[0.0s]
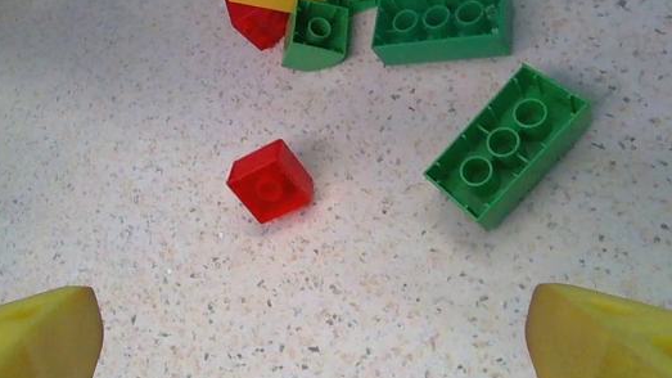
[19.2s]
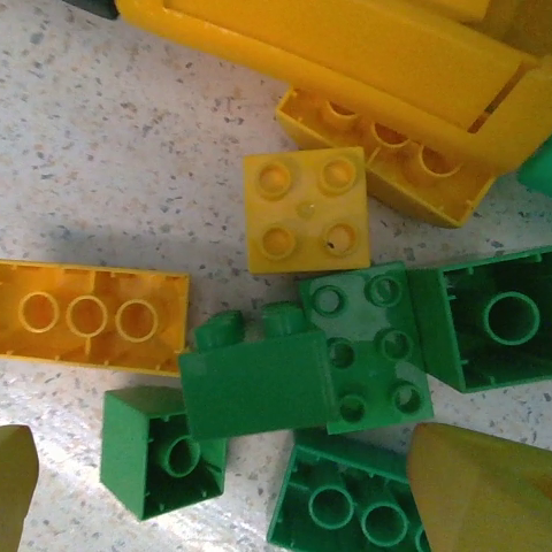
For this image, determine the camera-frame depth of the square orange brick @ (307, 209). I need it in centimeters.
~11.5 centimetres
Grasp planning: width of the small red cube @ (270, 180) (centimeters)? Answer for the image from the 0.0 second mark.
~3.7 centimetres
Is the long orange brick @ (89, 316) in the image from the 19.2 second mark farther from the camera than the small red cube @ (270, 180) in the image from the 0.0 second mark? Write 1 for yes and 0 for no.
0
